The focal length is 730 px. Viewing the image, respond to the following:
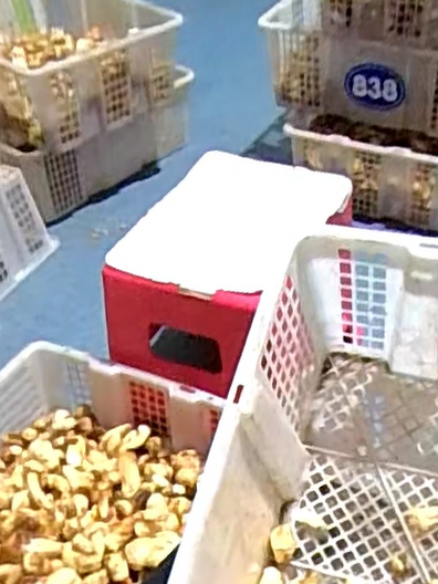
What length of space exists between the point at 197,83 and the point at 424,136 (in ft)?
1.728

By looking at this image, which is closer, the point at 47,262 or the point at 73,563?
the point at 73,563

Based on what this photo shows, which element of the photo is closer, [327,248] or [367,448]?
[327,248]

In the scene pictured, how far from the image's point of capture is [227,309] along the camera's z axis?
83.3 cm

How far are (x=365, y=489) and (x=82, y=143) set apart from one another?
906 millimetres

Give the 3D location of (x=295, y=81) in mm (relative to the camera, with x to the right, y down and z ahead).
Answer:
(144, -380, 1395)

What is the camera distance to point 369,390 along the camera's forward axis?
667mm

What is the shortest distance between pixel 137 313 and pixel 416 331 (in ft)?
1.317

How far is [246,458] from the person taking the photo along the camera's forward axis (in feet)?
1.709

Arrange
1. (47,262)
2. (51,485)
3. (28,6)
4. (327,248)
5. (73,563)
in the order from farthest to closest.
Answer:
(28,6)
(47,262)
(51,485)
(73,563)
(327,248)

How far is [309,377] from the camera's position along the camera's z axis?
67.5 centimetres

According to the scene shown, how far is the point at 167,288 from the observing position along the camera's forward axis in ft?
2.796

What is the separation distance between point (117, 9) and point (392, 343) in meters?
1.028

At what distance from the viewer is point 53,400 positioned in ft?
3.167

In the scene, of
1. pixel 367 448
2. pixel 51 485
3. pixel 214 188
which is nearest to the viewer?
pixel 367 448

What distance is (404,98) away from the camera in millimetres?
1309

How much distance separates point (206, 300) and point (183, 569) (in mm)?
418

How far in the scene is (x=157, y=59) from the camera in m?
1.379

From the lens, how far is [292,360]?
0.605 metres

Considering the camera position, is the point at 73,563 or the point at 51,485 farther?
the point at 51,485

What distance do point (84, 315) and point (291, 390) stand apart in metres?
0.692

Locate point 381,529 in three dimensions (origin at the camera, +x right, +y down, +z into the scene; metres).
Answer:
(0.139, 0.204, 0.600)

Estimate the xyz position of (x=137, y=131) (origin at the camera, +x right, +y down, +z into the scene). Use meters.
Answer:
(-0.142, -0.284, 1.395)
